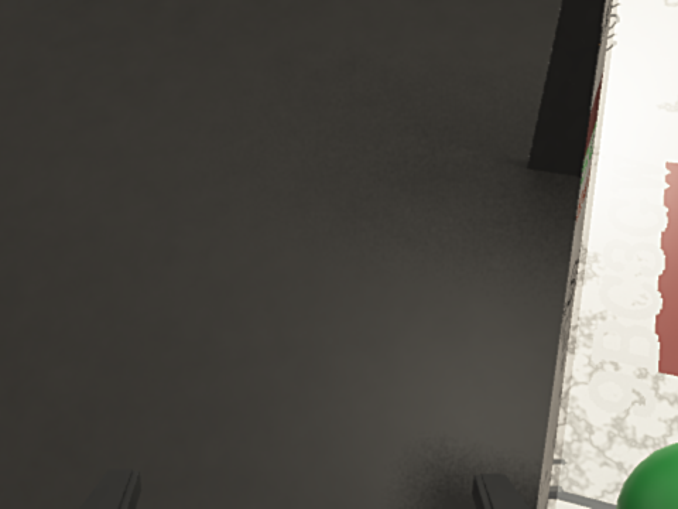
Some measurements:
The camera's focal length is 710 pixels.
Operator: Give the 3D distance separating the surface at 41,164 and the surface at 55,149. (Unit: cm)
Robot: 4.2 centimeters
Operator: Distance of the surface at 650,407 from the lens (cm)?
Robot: 21.3 centimeters
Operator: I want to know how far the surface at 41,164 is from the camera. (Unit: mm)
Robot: 1338 millimeters
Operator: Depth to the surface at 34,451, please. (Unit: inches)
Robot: 40.9 inches
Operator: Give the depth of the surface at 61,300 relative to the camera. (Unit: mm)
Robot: 1174 millimeters
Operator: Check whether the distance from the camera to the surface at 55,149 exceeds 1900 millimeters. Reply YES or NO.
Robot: NO
